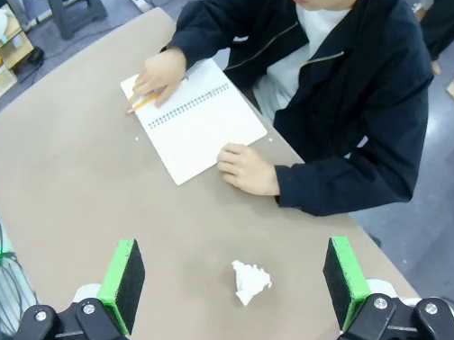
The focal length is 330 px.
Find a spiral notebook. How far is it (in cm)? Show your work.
Position in the image: (206, 115)
Edge pixels: (154, 146), (240, 94)
Apparent size = sqrt((240 - 154)**2 + (146 - 94)**2) = 100 px
Physical size ~ 21.1 cm
Depth = focal length * physical size / apparent size = 330 * 21.1 / 100 = 69.6 cm
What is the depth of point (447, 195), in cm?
167.8
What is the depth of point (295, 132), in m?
0.83
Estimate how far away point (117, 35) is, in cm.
71.9
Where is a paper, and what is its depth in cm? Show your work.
Position in the image: (253, 278)
Edge pixels: (234, 261), (258, 292)
Apparent size = sqrt((258 - 234)**2 + (292 - 261)**2) = 39 px
Physical size ~ 7.0 cm
Depth = focal length * physical size / apparent size = 330 * 7.0 / 39 = 59.2 cm
